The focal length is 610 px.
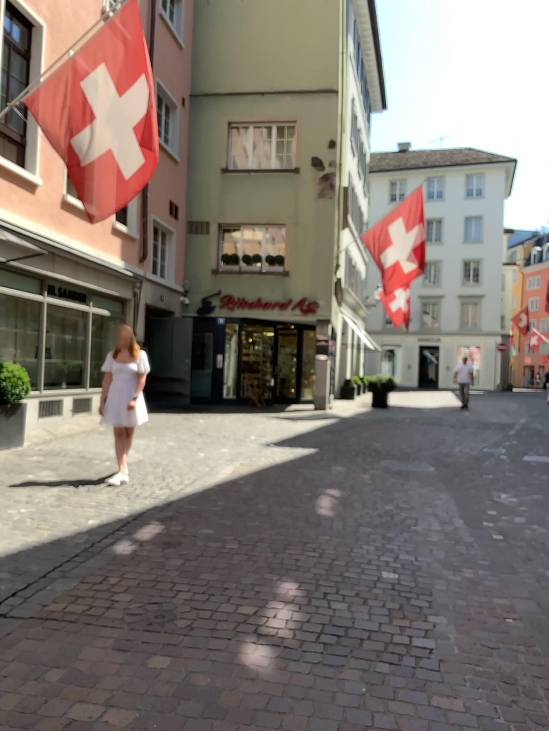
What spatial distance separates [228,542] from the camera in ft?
14.7

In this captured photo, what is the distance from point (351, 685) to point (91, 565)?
79.6 inches

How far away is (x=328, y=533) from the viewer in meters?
4.76

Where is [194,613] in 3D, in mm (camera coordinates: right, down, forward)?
(-426, 1315, 3211)

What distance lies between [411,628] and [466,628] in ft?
0.99

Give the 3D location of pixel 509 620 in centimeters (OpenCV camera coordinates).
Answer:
(128, 141, 337)

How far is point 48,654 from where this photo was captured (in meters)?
2.75

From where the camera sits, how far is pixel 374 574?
3943mm

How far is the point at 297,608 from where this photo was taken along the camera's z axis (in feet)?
11.0

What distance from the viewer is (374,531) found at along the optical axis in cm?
488

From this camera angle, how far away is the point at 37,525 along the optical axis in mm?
4664

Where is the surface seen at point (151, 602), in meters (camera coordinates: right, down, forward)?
(-0.68, 1.31, 3.35)

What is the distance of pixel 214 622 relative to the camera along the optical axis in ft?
10.2

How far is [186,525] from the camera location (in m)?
4.84
